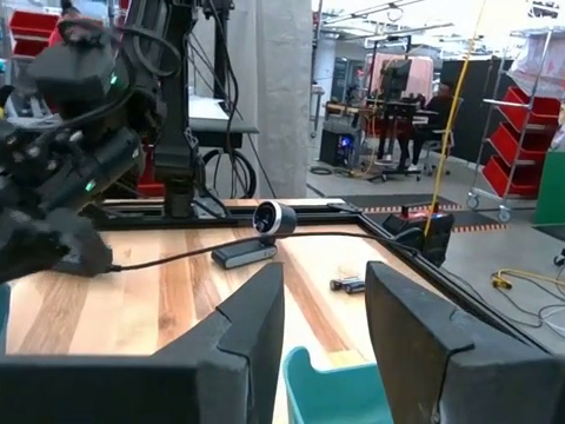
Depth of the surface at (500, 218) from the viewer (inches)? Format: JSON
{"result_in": 154.0}

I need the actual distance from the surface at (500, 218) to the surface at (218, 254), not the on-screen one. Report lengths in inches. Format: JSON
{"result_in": 160.8}

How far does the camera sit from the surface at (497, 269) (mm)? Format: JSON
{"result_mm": 2852}

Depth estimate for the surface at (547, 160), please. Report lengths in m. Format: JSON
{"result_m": 3.656}

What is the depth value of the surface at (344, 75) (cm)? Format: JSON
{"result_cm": 543.5}

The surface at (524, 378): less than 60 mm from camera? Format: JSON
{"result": true}

